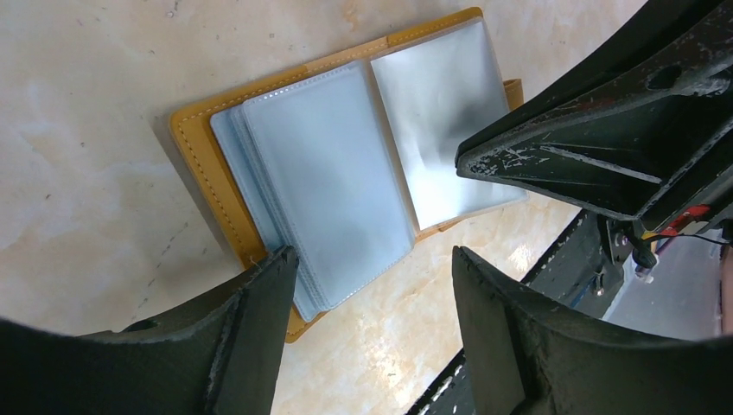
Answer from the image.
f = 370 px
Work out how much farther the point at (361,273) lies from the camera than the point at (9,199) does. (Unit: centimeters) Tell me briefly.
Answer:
That's about 6.5 centimetres.
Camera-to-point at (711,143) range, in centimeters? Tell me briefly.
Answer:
Maybe 12.6 centimetres.
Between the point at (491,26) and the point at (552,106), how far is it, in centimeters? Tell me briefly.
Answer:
Around 10.7 centimetres, point to point.
